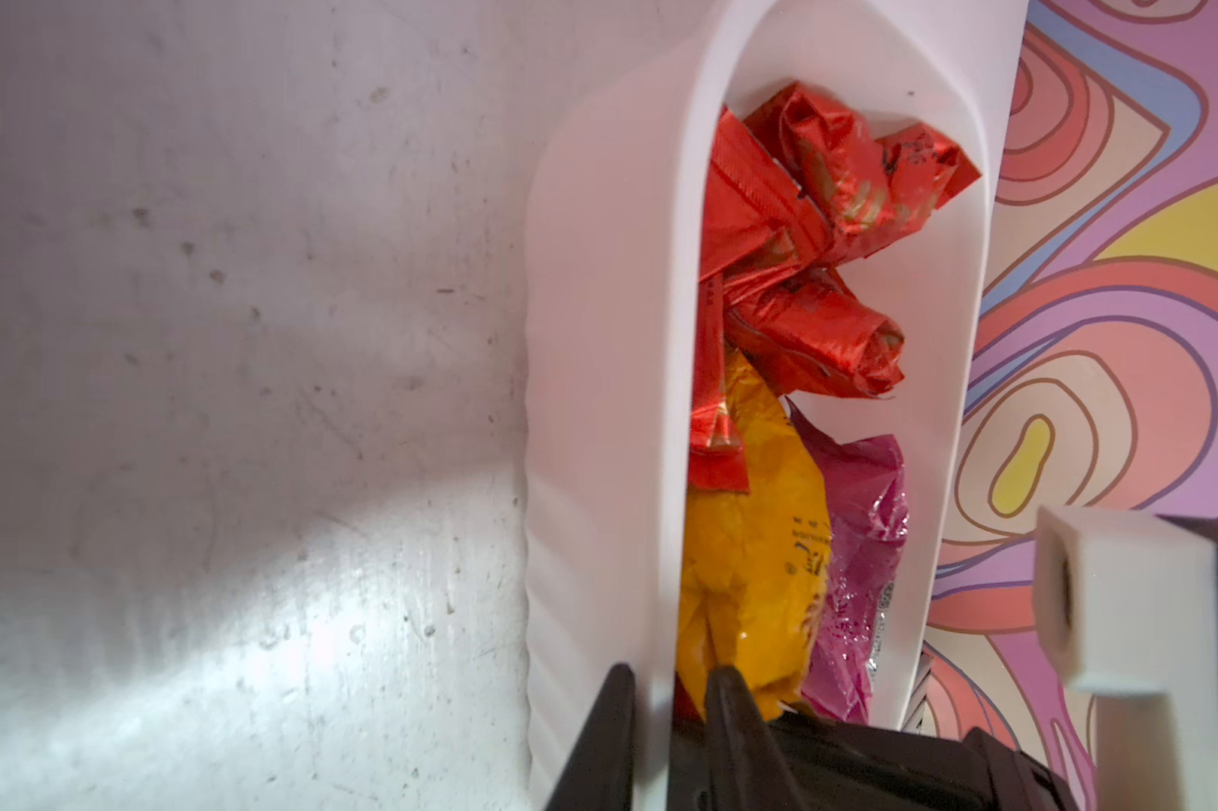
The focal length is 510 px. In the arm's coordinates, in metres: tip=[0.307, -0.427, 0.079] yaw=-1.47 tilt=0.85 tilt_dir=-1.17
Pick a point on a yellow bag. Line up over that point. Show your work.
Yellow bag: pixel (756, 537)
Spot straight below the gripper: (590, 636)
Gap right in the picture ≈ 0.051 m
Gap up in the picture ≈ 0.006 m
Picture right, in the arm's axes = (cos(yaw), sin(yaw)) = (cos(-1.47), sin(-1.47)) = (0.101, -0.995)
Picture up, in the arm's axes = (-sin(yaw), cos(yaw)) = (0.995, 0.101)
Move = gap right × picture right + gap up × picture up = 0.051 × (0.101, -0.995) + 0.006 × (0.995, 0.101) = (0.011, -0.050) m
Goal = tip + move = (0.307, -0.427) + (0.011, -0.050) = (0.318, -0.477) m
Distance to move = √(0.011² + (-0.050)²) = 0.051 m
Already lined up (within 0.02 m)? 0.051 ≥ 0.02, so no
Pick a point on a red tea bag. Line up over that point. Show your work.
Red tea bag: pixel (881, 183)
Spot straight below the gripper: (590, 636)
Gap right in the picture ≈ 0.093 m
Gap up in the picture ≈ 0.095 m
Picture right, in the arm's axes = (cos(yaw), sin(yaw)) = (cos(-1.47), sin(-1.47)) = (0.101, -0.995)
Picture up, in the arm's axes = (-sin(yaw), cos(yaw)) = (0.995, 0.101)
Move = gap right × picture right + gap up × picture up = 0.093 × (0.101, -0.995) + 0.095 × (0.995, 0.101) = (0.104, -0.083) m
Goal = tip + move = (0.307, -0.427) + (0.104, -0.083) = (0.411, -0.510) m
Distance to move = √(0.104² + (-0.083)²) = 0.133 m
Already lined up (within 0.02 m)? 0.133 ≥ 0.02, so no
